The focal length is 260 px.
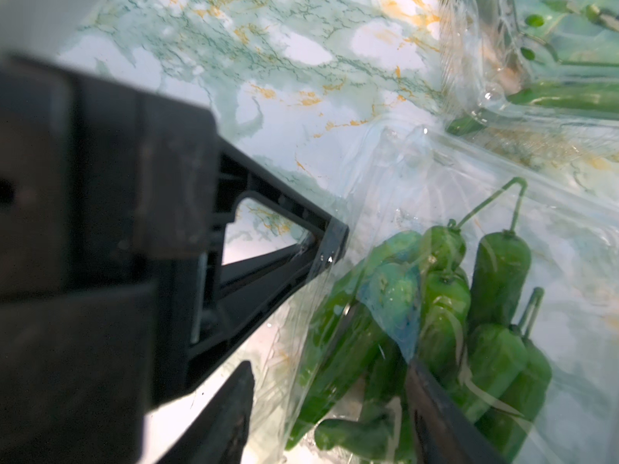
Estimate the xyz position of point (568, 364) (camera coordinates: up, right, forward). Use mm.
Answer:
(-74, 155, 149)

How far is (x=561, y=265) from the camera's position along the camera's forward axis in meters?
0.162

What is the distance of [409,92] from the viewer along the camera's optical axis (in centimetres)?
19.6

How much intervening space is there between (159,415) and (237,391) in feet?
0.366

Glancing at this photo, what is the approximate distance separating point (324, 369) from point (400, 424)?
0.038 m

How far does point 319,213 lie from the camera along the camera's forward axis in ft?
0.359

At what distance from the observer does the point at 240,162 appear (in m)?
0.070

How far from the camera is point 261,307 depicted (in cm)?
9.7

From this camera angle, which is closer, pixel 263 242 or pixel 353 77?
pixel 263 242

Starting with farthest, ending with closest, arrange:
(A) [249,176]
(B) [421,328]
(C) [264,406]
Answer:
(C) [264,406], (B) [421,328], (A) [249,176]

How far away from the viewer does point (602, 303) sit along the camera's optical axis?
15.6cm

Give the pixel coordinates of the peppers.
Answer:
(499, 273)

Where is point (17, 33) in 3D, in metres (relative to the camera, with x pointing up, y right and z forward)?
(0.150, -0.237, 0.220)

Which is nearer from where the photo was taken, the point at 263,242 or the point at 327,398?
the point at 327,398

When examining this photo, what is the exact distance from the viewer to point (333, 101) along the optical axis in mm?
197

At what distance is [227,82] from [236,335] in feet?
0.611

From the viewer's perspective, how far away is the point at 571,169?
6.96 inches

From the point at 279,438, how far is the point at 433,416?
111mm
